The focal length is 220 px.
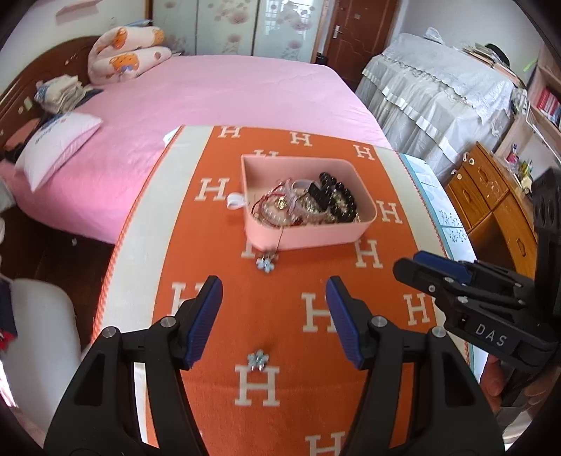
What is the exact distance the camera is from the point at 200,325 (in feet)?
0.259

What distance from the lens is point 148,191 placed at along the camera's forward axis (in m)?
0.298

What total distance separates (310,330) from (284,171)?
0.744ft

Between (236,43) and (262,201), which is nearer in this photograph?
(262,201)

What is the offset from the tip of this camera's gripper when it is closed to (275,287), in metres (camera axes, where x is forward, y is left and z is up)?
(0.110, -0.001, -0.042)

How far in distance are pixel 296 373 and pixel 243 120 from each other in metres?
0.753

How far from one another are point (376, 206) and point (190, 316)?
0.349 meters

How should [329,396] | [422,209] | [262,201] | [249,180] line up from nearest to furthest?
[329,396]
[262,201]
[249,180]
[422,209]

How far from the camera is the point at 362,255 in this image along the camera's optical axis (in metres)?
0.283

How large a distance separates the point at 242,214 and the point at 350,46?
11.473 ft

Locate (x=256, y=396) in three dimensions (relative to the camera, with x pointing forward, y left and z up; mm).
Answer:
(163, 19, -176)

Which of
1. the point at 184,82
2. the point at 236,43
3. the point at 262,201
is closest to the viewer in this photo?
the point at 262,201

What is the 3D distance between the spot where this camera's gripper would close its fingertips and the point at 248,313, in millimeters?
113

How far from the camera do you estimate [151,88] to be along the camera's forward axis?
0.894 meters

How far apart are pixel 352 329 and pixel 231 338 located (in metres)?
0.165

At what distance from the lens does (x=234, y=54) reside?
2.024 m

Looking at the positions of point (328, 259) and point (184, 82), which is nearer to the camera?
point (328, 259)

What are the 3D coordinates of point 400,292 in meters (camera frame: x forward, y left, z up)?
(0.254, -0.176, -0.100)

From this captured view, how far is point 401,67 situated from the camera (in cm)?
128.3

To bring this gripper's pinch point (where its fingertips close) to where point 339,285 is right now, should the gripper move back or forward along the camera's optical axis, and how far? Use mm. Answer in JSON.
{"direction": "back", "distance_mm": 26}

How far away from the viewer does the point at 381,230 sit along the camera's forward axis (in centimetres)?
31.6

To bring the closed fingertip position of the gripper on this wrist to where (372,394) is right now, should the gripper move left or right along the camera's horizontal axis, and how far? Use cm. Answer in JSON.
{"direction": "right", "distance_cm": 2.8}

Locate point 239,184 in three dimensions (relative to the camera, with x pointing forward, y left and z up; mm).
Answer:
(331, 55, 56)

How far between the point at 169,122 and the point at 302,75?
40.86 inches

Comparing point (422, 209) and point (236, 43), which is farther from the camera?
point (236, 43)

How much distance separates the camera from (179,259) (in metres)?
0.243

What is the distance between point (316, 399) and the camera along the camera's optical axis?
0.165 metres
